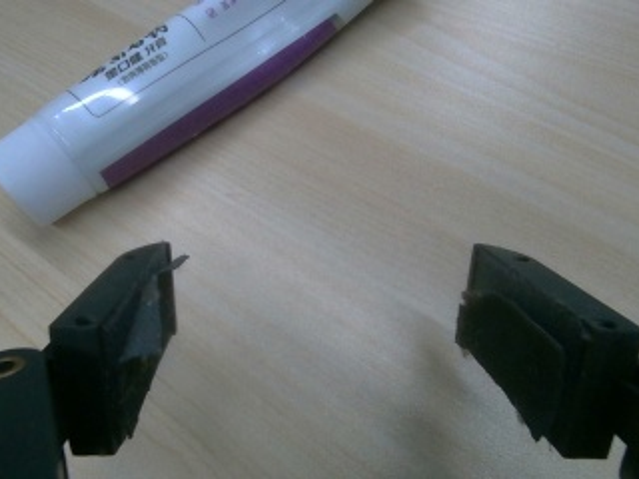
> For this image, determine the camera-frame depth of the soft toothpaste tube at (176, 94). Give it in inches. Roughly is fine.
5 in.
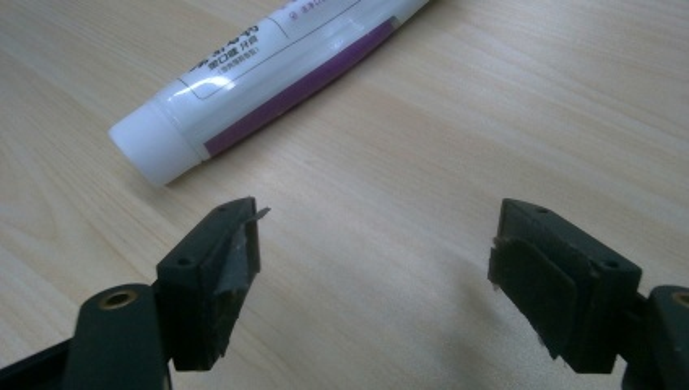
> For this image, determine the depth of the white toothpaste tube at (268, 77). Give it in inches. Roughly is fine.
5 in.
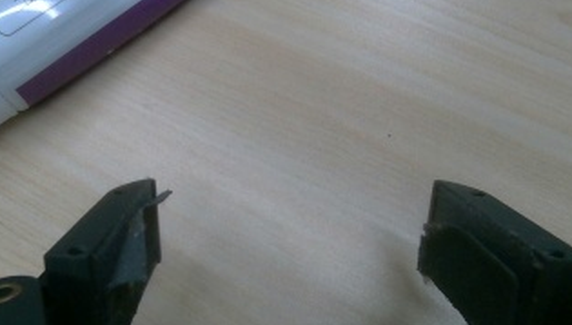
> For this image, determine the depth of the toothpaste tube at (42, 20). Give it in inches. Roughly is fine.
5 in.
